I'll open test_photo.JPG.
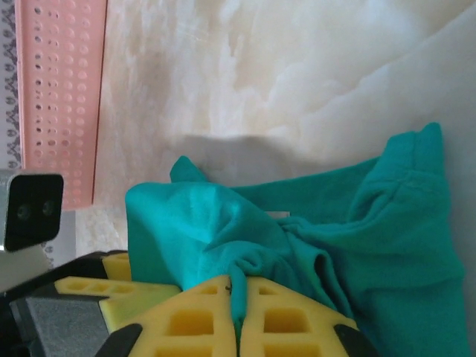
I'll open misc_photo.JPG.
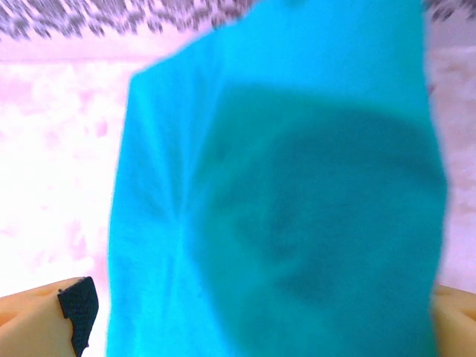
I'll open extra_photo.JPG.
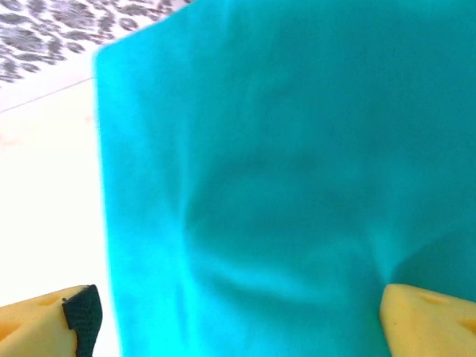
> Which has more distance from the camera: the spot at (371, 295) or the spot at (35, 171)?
the spot at (35, 171)
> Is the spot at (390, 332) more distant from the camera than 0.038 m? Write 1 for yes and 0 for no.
1
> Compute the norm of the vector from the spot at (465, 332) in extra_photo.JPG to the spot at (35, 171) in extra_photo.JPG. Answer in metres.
0.381 m
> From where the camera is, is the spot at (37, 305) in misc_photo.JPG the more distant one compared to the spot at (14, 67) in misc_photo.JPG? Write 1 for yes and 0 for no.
0
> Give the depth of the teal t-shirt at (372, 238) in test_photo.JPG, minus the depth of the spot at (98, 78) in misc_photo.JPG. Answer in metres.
-0.225 m
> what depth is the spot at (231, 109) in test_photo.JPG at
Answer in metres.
0.155 m
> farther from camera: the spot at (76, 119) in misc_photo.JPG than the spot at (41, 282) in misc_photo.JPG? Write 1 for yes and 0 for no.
1
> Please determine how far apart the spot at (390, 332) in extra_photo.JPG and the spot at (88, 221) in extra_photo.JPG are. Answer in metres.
0.277 m
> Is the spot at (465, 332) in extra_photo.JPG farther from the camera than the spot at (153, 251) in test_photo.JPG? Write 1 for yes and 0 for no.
0
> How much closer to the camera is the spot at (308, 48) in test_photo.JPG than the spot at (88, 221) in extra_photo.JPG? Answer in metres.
0.181 m
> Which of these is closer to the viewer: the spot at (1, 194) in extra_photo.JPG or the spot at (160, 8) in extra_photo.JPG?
the spot at (160, 8) in extra_photo.JPG
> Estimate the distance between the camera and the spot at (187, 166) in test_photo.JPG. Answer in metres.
0.175 m
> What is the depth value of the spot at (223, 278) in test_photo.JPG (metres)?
0.088 m
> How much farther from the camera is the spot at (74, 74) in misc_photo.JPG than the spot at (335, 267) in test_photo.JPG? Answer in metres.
0.222 m
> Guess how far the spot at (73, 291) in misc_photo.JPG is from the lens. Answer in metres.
0.083 m
